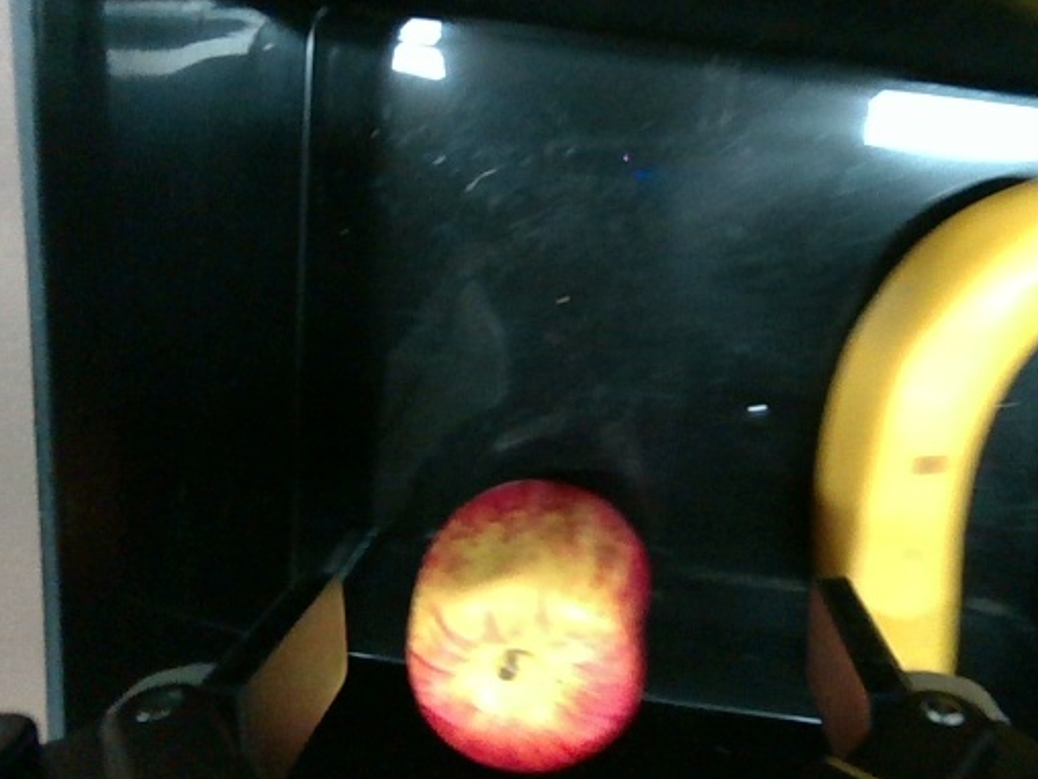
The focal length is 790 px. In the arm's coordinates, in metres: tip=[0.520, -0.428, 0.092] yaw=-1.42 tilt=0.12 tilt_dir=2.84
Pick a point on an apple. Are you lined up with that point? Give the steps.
Apple: pixel (526, 636)
Spot straight below the gripper: (608, 455)
Offset right in the picture: about -0.017 m
Offset up in the picture: about -0.024 m
Picture right, in the arm's axes = (cos(yaw), sin(yaw)) = (cos(-1.42), sin(-1.42)) = (0.150, -0.989)
Picture up, in the arm's axes = (-sin(yaw), cos(yaw)) = (0.989, 0.150)
Move = offset right * picture right + offset up * picture up = -0.017 * (0.150, -0.989) + (-0.024) * (0.989, 0.150) = (-0.026, 0.013) m
Goal = tip + move = (0.520, -0.428) + (-0.026, 0.013) = (0.494, -0.415) m
Distance to move = sqrt((-0.026)^2 + 0.013^2) = 0.029 m
Lined up (within 0.02 m)? 0.029 >= 0.02, so no
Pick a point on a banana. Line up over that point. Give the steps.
Banana: pixel (957, 319)
Spot straight below the gripper: (608, 455)
Offset right in the picture: about 0.093 m
Offset up in the picture: about 0.053 m
Picture right, in the arm's axes = (cos(yaw), sin(yaw)) = (cos(-1.42), sin(-1.42)) = (0.150, -0.989)
Picture up, in the arm's axes = (-sin(yaw), cos(yaw)) = (0.989, 0.150)
Move = offset right * picture right + offset up * picture up = 0.093 * (0.150, -0.989) + 0.053 * (0.989, 0.150) = (0.066, -0.084) m
Goal = tip + move = (0.520, -0.428) + (0.066, -0.084) = (0.586, -0.512) m
Distance to move = sqrt(0.066^2 + (-0.084)^2) = 0.107 m
Already lined up (within 0.02 m)? 0.107 >= 0.02, so no
